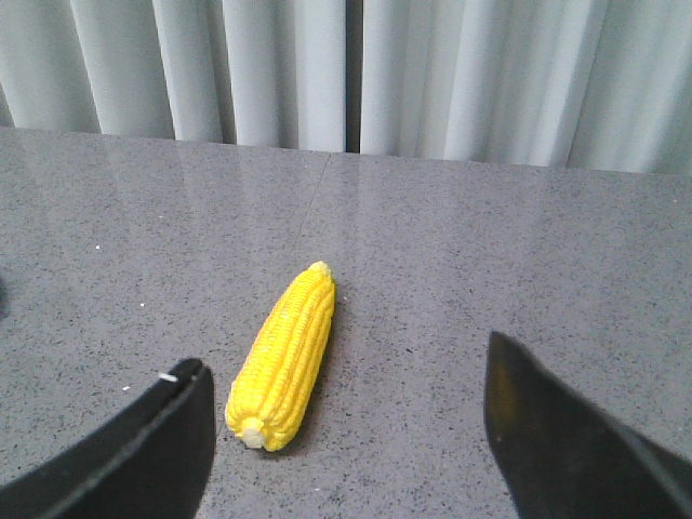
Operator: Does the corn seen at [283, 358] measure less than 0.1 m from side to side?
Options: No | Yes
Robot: Yes
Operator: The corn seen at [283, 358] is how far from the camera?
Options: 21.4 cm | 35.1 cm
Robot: 35.1 cm
